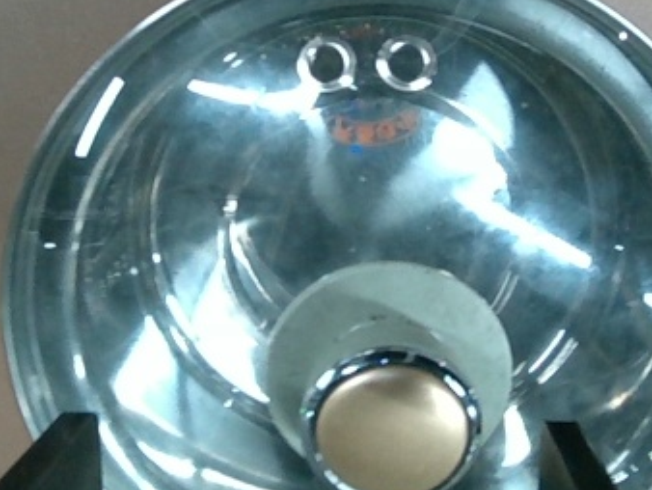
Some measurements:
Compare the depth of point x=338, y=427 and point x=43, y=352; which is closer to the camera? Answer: point x=338, y=427
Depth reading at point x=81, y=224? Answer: approx. 24.0 centimetres
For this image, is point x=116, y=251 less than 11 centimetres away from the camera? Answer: no
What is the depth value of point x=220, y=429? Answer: approx. 27.0 centimetres
